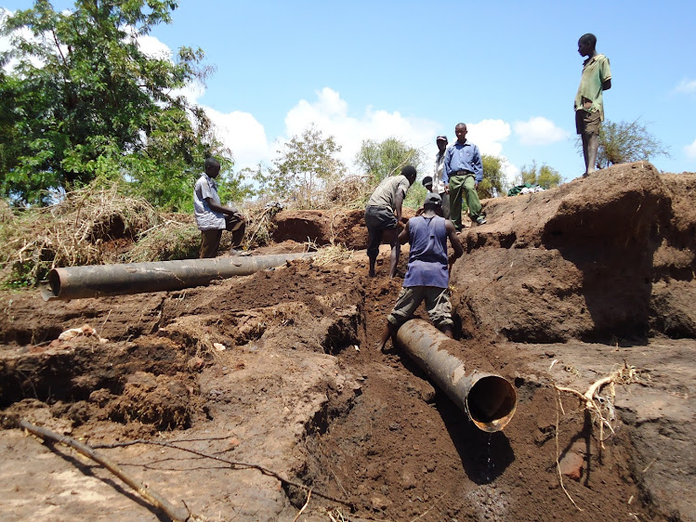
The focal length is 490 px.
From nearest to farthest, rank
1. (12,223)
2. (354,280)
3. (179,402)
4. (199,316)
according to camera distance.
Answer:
(179,402), (199,316), (354,280), (12,223)

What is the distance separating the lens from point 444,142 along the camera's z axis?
7.83m

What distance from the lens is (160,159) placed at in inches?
535

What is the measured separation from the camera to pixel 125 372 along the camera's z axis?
12.5 ft

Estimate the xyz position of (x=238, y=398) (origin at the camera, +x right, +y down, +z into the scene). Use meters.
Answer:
(-0.85, 1.08, 3.84)

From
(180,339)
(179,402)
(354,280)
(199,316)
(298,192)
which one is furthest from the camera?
(298,192)

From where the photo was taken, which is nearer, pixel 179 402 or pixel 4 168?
pixel 179 402

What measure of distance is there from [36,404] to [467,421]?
11.3 ft

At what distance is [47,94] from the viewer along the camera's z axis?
13164 mm

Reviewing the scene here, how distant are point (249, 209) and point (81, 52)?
7073 mm

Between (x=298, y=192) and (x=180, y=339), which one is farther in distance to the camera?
(x=298, y=192)

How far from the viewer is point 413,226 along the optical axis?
18.0 ft

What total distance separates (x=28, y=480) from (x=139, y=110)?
515 inches

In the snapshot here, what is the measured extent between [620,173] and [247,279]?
4575 millimetres

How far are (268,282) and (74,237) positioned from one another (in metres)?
3.81

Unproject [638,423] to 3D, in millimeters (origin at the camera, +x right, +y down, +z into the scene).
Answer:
(2150, 1199, 3639)

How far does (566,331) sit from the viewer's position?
480cm

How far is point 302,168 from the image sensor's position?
617 inches

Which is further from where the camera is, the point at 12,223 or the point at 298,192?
the point at 298,192

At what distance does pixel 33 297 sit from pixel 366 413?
4.54 metres

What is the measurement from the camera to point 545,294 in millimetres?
4904

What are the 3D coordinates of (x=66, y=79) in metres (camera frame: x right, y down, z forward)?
(-7.64, -4.93, 13.37)

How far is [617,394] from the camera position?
390cm
